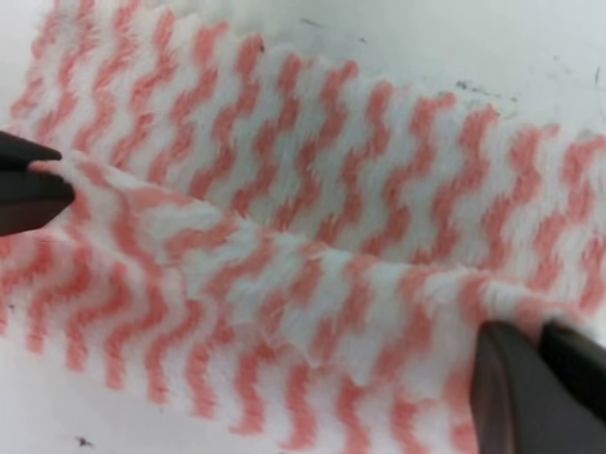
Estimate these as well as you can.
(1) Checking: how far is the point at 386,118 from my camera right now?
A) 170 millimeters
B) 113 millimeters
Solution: A)
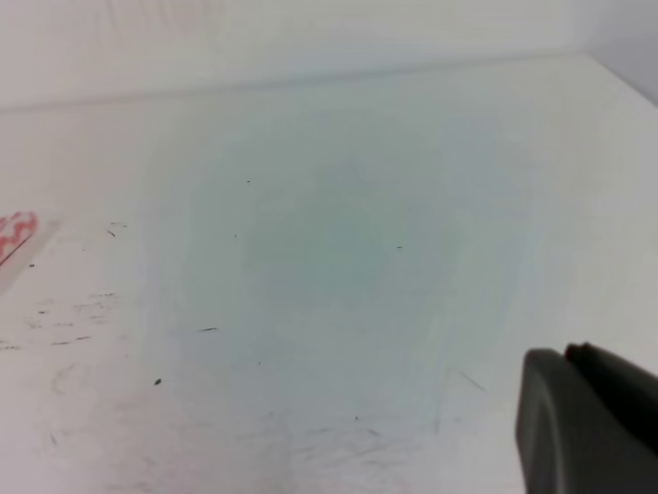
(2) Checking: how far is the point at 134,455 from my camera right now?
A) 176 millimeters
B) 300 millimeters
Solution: B)
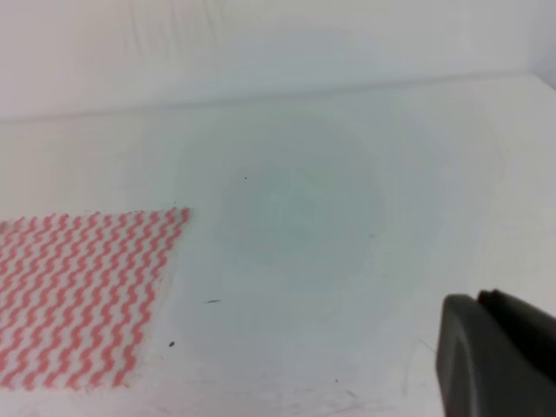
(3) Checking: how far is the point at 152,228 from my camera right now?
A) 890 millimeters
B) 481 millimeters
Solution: B)
